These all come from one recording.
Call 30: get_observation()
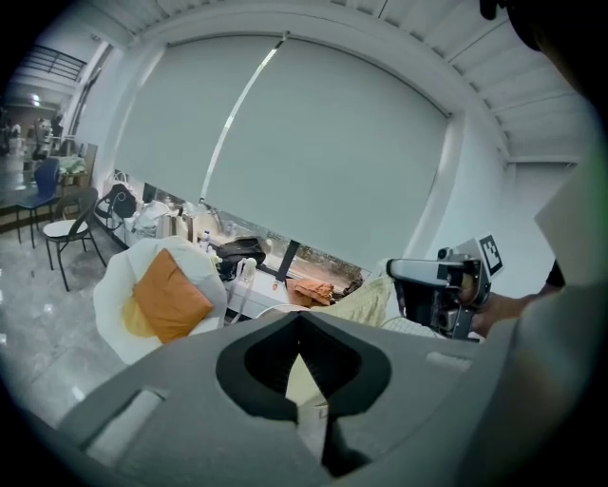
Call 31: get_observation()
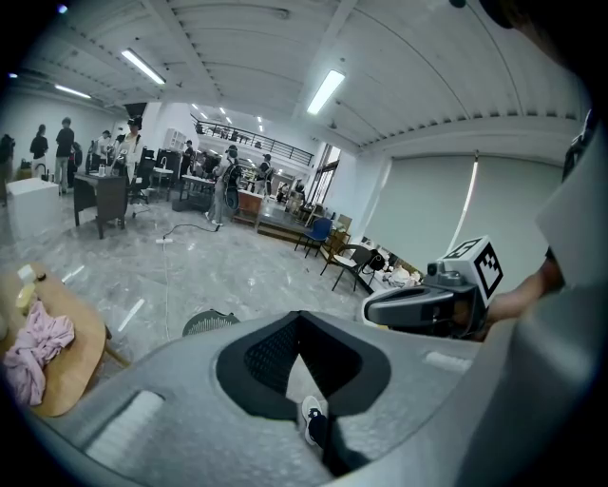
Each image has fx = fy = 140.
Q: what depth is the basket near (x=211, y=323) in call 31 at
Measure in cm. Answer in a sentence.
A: From the look of it, the basket near (x=211, y=323) in call 31 is 74.3cm from the camera.
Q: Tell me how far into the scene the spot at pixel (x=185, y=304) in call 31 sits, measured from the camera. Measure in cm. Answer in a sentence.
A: The depth of the spot at pixel (x=185, y=304) in call 31 is 94.0cm.
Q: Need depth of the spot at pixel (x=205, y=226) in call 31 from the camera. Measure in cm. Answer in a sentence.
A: Along the camera's viewing axis, the spot at pixel (x=205, y=226) in call 31 is 240.7cm out.
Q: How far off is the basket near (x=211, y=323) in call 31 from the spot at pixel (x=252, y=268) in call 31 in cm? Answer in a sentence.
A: The spot at pixel (x=252, y=268) in call 31 and the basket near (x=211, y=323) in call 31 sit about 107.8cm from each other.
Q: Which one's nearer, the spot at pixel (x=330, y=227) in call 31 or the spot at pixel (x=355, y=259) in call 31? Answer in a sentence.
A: Comparing how far the spot at pixel (x=330, y=227) in call 31 and the spot at pixel (x=355, y=259) in call 31 are from the camera, the nearer is the spot at pixel (x=355, y=259) in call 31.
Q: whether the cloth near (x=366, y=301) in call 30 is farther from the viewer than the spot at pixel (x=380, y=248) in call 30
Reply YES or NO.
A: NO.
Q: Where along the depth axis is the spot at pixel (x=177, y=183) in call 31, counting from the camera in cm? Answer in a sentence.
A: The z-distance from the camera to the spot at pixel (x=177, y=183) in call 31 is 310.6cm.
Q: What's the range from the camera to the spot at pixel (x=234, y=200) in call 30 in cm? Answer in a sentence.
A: The camera's distance to the spot at pixel (x=234, y=200) in call 30 comes out to 102.6cm.
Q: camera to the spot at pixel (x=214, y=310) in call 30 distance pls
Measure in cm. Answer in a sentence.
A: Seen from the camera, the spot at pixel (x=214, y=310) in call 30 lies at a depth of 70.2cm.
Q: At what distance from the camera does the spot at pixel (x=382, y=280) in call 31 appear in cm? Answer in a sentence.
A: From the look of it, the spot at pixel (x=382, y=280) in call 31 is 198.1cm from the camera.
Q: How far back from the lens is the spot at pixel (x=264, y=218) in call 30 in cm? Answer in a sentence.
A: The spot at pixel (x=264, y=218) in call 30 has a depth from the camera of 106.1cm.
